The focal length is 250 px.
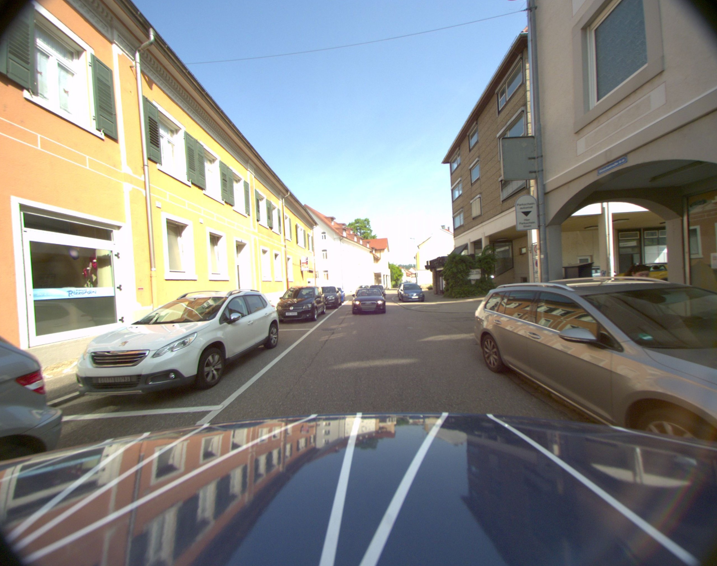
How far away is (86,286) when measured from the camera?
6255 mm

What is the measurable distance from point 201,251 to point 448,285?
20040 millimetres

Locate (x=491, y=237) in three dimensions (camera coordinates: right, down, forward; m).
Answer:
(10.73, -3.69, 20.48)

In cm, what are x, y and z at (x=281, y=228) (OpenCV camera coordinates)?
(-546, -384, 1800)

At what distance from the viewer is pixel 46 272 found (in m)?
6.28

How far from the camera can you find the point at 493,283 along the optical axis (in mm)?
23396

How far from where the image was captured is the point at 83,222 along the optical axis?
5.42m

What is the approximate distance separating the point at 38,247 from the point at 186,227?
3.97m

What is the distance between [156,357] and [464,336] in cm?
703

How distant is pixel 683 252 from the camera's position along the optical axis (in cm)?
582

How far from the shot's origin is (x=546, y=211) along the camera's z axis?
229 inches

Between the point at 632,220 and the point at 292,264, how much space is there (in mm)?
23333

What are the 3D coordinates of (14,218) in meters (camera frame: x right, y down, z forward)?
(-5.93, -1.11, 4.41)

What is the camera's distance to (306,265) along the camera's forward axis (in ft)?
74.6

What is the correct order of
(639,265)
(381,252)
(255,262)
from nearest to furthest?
(255,262), (639,265), (381,252)

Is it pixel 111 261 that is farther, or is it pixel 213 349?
pixel 111 261

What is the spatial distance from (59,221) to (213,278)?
526 centimetres

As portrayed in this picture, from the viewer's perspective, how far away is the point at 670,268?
6.06 m

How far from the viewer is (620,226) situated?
18.6m

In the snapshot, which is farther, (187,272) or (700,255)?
(187,272)

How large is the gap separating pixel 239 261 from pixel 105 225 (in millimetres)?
6900

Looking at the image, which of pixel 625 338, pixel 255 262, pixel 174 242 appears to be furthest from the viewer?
pixel 255 262

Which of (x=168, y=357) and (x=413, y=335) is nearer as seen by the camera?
(x=168, y=357)
